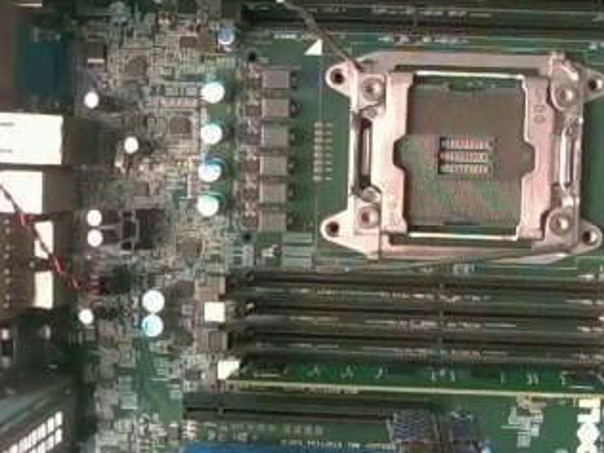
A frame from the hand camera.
Tell me the distance from the viewpoint to the CPU socket located at <461, 144>. Tell me briefly. Around 0.272 m.
The spot at pixel <547, 345> is how far from the camera? Tell me briefly. That's 0.272 m.
Depth reading at the spot at pixel <463, 387>? Tell me briefly. Approximately 0.280 m.
What's the distance from my viewpoint to the spot at pixel <377, 111>? Tell me briefly. Maybe 0.275 m.
How far is the spot at pixel <570, 127> from me, looking through this camera? Tell me briefly. That's 0.264 m.
